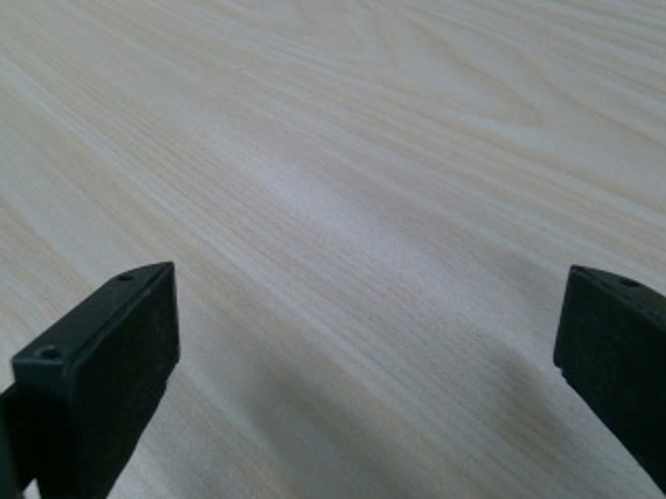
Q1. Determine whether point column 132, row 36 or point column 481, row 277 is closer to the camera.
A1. Point column 481, row 277.

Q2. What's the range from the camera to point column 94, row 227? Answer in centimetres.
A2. Approximately 14.5 centimetres.

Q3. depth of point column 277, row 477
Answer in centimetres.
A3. Approximately 10.7 centimetres.

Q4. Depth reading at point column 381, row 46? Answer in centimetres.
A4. Approximately 17.4 centimetres.

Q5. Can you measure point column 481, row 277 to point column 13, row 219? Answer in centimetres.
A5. Approximately 15.2 centimetres.

